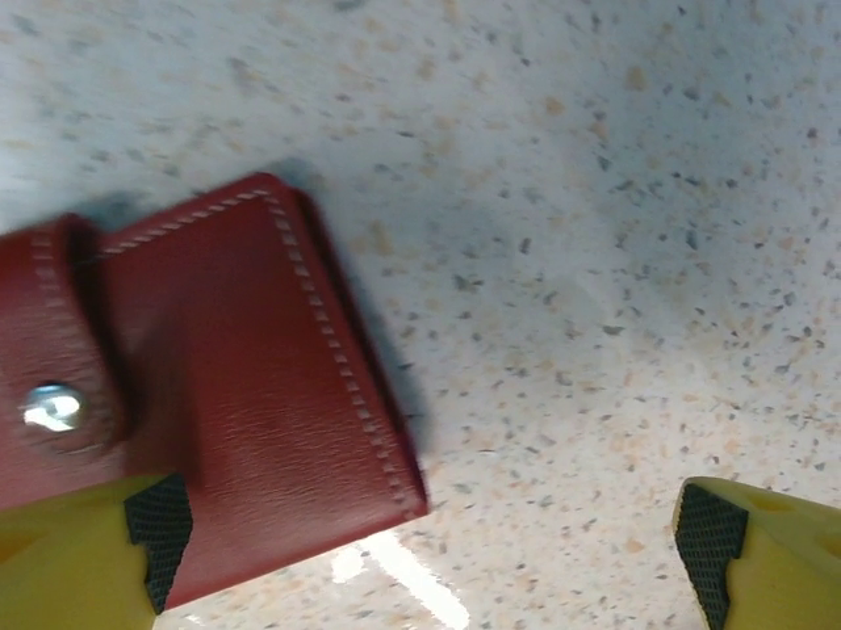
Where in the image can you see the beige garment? I don't see any beige garment in this image.
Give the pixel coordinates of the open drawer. I'd need a view that shows the open drawer, and this one doesn't.
